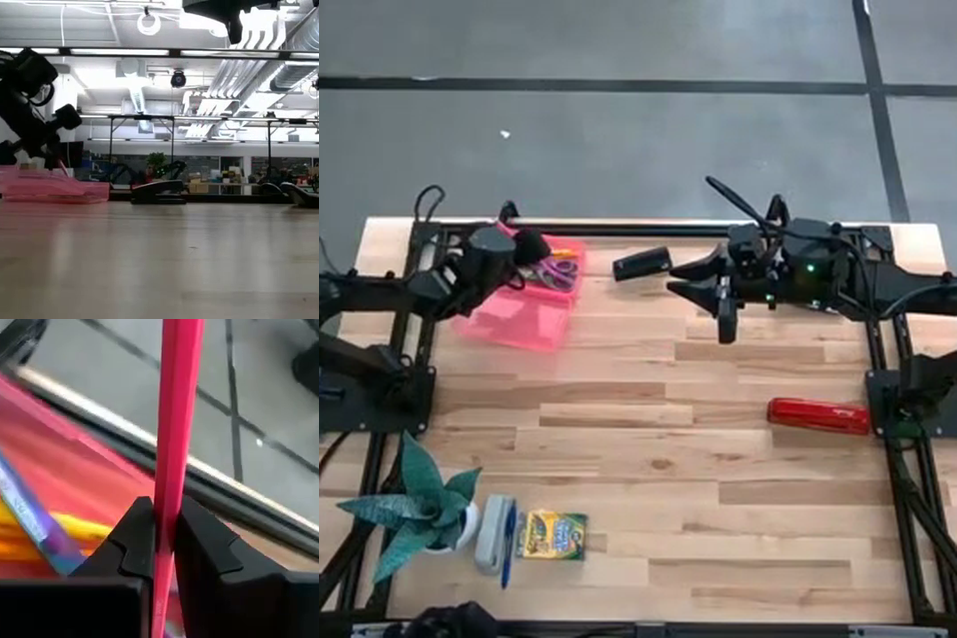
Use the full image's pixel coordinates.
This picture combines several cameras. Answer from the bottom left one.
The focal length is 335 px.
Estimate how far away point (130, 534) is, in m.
0.076
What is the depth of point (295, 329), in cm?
358.9
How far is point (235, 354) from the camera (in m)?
2.598
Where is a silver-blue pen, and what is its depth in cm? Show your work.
Location: (4, 477)
Opposite edges: (0, 495), (21, 479)
Apparent size = √((21 - 0)² + (495 - 479)²) = 26 px
Physical size ≈ 1.3 cm
Distance = focal length · physical size / apparent size = 335 · 1.3 / 26 = 16.8 cm
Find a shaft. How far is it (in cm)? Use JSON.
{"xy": [166, 499], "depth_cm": 8.8}
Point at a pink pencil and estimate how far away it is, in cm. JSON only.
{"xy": [179, 390], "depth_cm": 7.1}
